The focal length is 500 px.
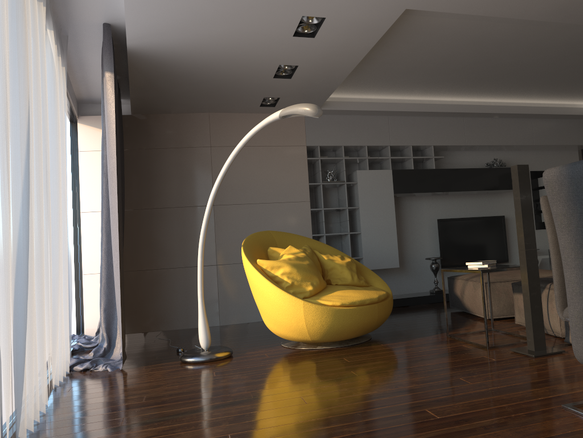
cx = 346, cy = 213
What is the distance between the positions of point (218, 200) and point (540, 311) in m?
3.85

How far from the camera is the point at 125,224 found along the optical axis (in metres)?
5.71

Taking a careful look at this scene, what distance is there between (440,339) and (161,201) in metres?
3.57

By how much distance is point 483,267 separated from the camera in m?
3.86

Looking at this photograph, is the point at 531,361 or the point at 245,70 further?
the point at 245,70

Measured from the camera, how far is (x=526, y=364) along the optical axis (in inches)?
121

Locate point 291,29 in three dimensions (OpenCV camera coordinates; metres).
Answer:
(-0.43, -1.43, 3.88)

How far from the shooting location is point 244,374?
3.32 m

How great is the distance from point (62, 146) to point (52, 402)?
1860 mm

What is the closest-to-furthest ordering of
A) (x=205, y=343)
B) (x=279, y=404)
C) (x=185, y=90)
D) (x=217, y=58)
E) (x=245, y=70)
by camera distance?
1. (x=279, y=404)
2. (x=205, y=343)
3. (x=217, y=58)
4. (x=245, y=70)
5. (x=185, y=90)

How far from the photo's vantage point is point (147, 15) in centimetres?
351

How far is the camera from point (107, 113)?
12.9 feet

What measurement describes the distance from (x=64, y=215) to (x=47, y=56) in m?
1.13

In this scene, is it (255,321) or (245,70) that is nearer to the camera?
(245,70)

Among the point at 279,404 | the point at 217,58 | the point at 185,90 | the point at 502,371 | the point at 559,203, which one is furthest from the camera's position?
the point at 185,90

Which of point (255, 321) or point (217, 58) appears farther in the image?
point (255, 321)

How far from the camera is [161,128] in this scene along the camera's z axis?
5846mm

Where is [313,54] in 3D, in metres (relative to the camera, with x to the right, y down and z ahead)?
(-0.29, -1.40, 4.41)

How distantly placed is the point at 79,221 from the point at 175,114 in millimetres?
1638

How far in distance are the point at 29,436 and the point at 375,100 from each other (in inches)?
204

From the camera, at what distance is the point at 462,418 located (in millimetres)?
2206

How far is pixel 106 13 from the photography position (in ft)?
12.5

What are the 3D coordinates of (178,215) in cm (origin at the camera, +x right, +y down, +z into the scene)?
(-195, 1, 580)
